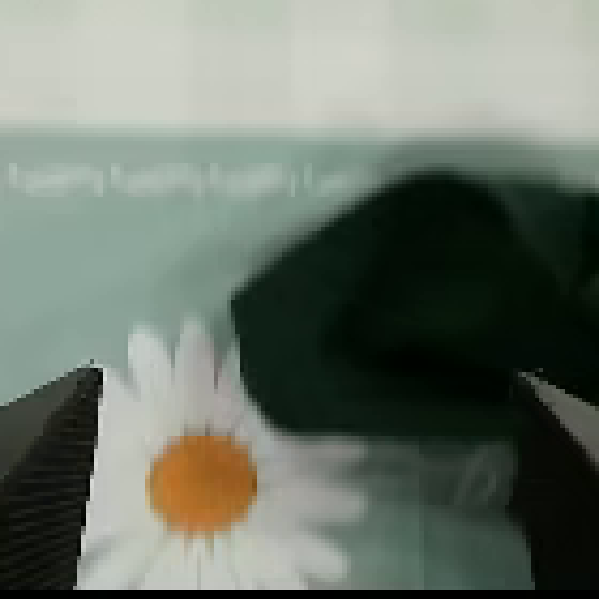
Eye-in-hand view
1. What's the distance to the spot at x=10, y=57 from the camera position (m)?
0.340
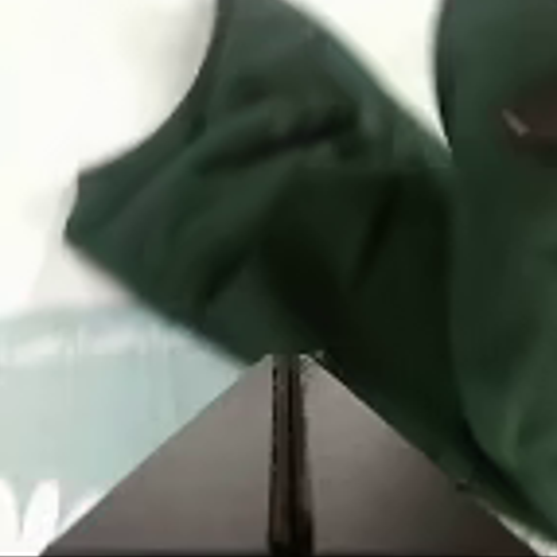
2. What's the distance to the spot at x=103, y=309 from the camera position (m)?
0.410
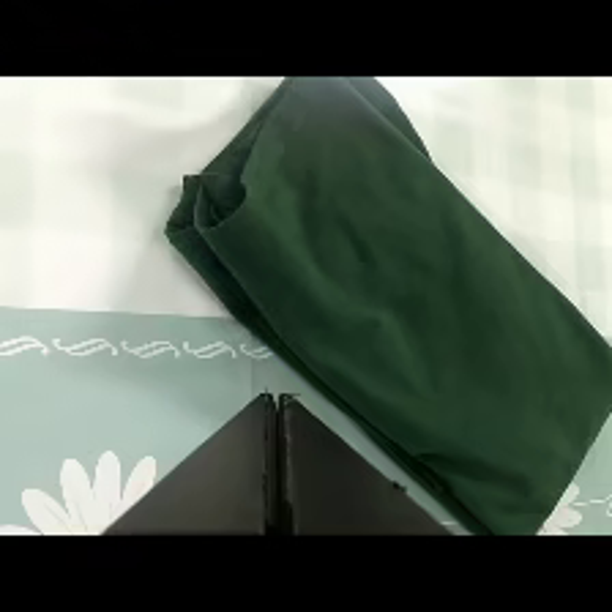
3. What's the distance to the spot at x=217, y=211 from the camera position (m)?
0.355
